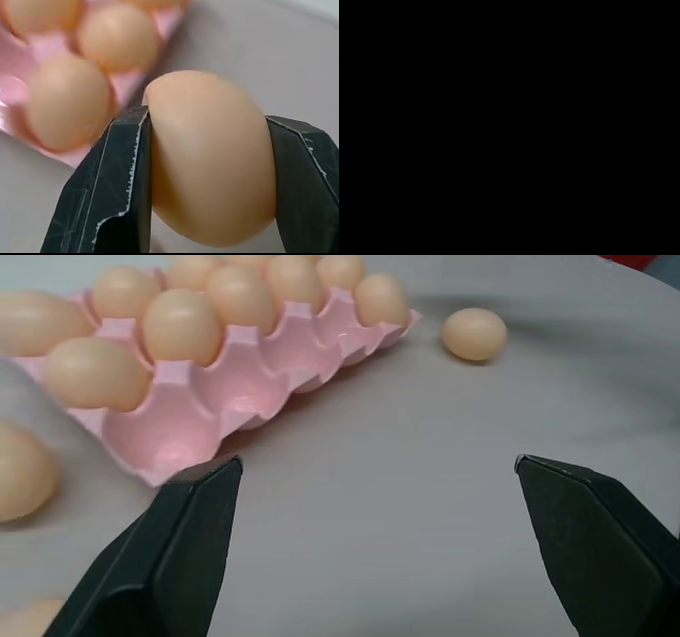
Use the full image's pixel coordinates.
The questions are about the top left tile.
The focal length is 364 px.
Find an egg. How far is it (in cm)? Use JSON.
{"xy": [210, 154], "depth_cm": 8.4}
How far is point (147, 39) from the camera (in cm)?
18.4
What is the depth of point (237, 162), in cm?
8.4
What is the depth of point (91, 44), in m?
0.179
